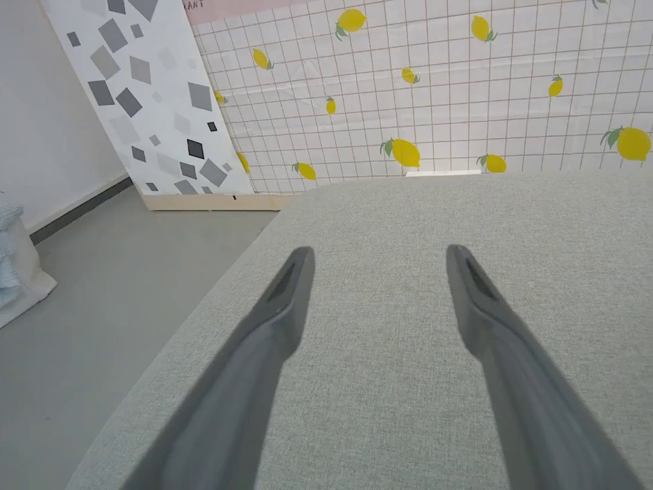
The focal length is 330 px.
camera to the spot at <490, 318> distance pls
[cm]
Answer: Approximately 7.3cm.
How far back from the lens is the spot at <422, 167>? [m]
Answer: Its depth is about 0.995m.
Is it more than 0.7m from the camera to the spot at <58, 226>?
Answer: yes
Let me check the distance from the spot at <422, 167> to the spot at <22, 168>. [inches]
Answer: Around 64.6in, point to point.
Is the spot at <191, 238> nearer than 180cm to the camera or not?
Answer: yes
